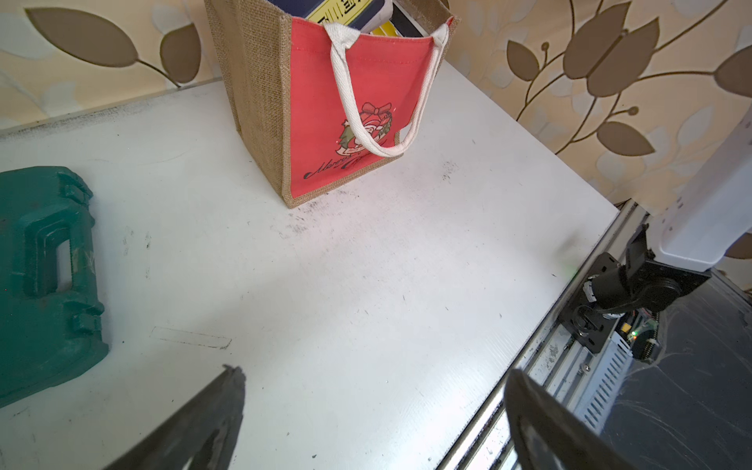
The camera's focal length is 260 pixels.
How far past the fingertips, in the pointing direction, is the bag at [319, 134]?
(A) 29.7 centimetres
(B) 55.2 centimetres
(A)
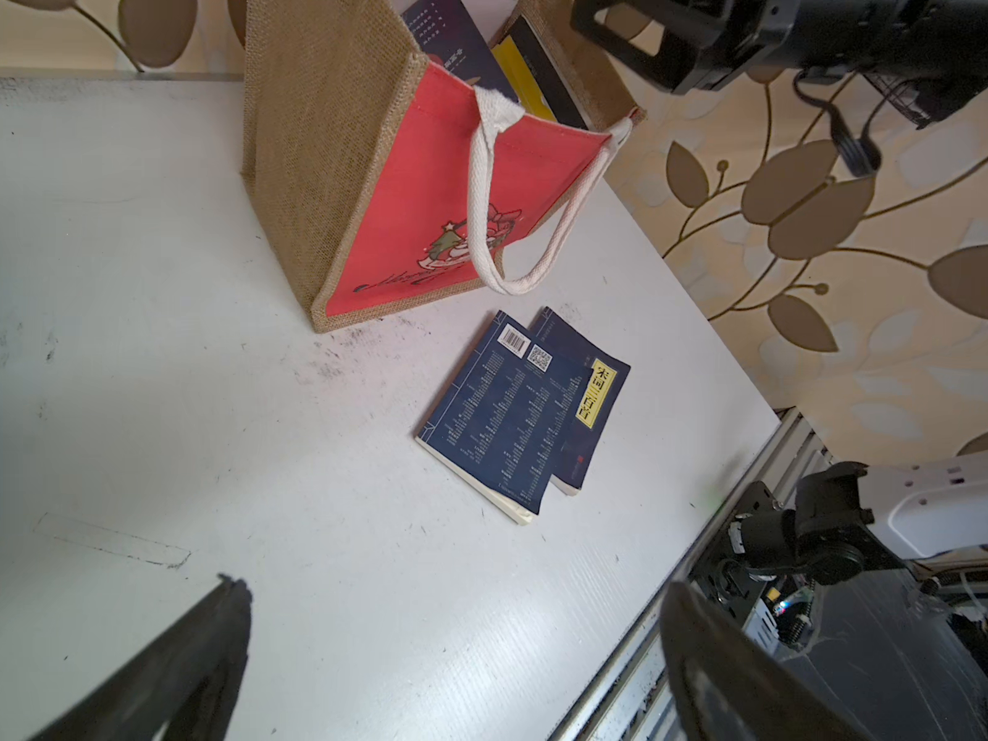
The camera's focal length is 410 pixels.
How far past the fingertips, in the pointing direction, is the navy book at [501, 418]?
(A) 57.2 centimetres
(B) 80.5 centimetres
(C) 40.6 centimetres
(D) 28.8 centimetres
(D)
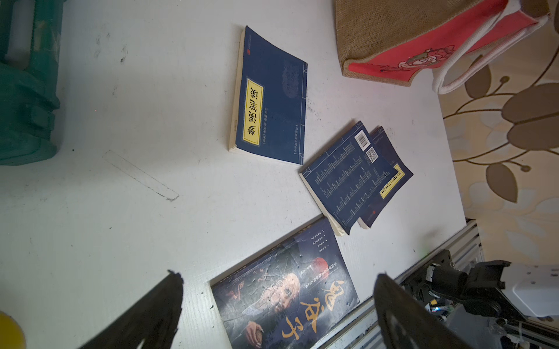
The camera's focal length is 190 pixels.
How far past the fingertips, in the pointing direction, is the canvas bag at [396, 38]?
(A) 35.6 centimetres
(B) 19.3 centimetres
(A)
